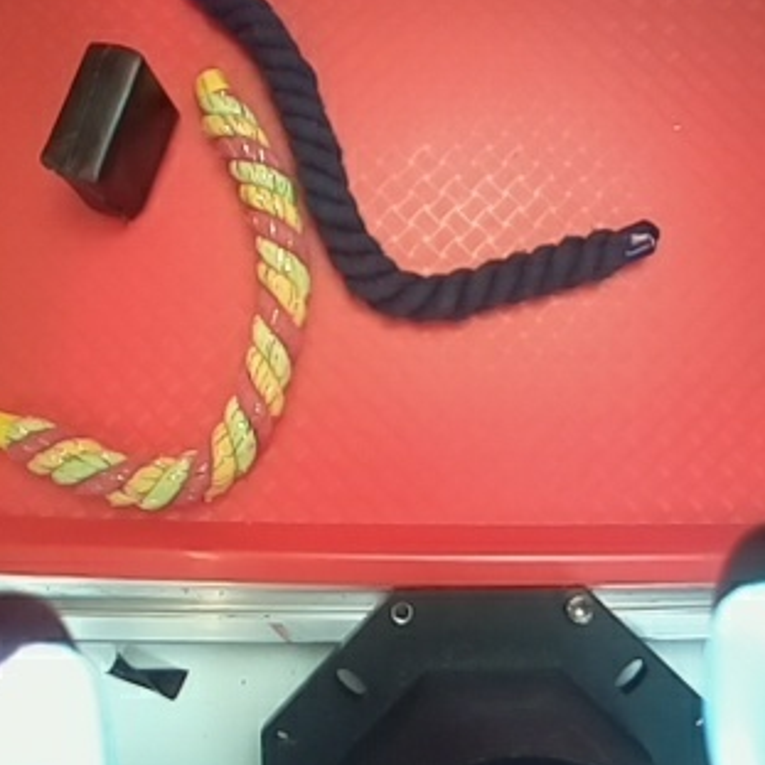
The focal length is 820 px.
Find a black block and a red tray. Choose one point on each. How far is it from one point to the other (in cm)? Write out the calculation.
Black block: at (111, 129), depth ≈ 26.5 cm
Red tray: at (407, 527), depth ≈ 28.7 cm
Offset across the image ≈ 16.7 cm
Depth offset = 28.7 − 26.5 = 2.2 cm
Total distance = √(offset across the image² + depth offset²) = √(16.7² + 2.2²) = 16.8 cm
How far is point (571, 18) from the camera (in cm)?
32.1
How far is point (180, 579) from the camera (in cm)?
27.2
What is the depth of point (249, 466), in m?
0.283
